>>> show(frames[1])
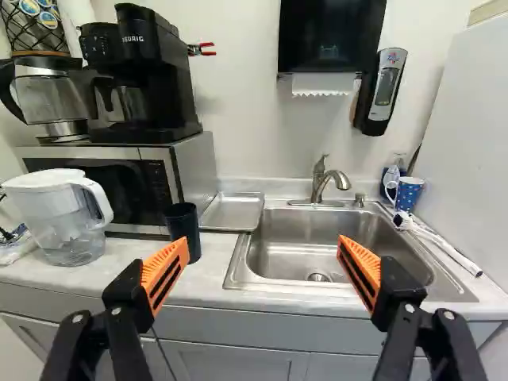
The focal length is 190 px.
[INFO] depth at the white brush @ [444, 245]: 59.7 centimeters
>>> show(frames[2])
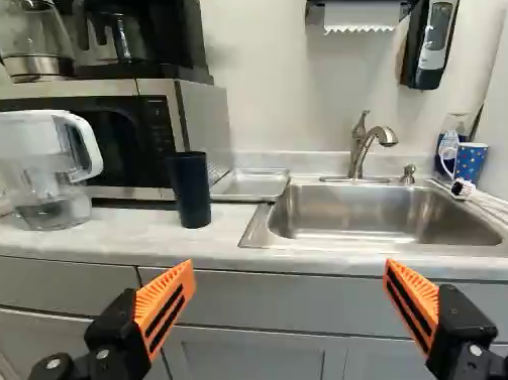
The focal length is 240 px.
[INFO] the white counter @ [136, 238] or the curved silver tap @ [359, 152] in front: the white counter
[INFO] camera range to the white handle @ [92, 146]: 58.7 centimeters
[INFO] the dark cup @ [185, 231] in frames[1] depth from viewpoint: 51.4 centimeters
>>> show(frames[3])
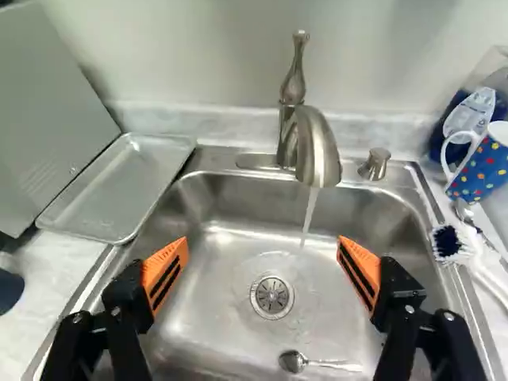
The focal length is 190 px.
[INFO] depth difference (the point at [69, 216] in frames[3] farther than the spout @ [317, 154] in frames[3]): 19.1 centimeters
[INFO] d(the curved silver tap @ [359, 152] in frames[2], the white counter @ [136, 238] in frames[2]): 71.1 centimeters
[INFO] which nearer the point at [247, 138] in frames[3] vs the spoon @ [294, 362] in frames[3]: the spoon @ [294, 362] in frames[3]
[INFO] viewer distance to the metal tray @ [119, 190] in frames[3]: 44.3 centimeters
